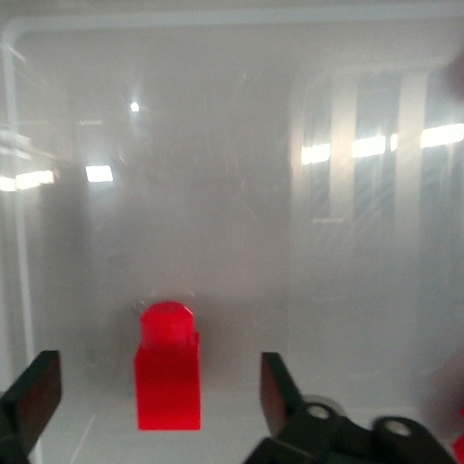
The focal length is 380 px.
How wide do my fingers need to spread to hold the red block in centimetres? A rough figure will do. about 3 cm
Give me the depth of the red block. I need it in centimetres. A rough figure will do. about 18 cm
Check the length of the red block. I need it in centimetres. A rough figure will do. about 6 cm
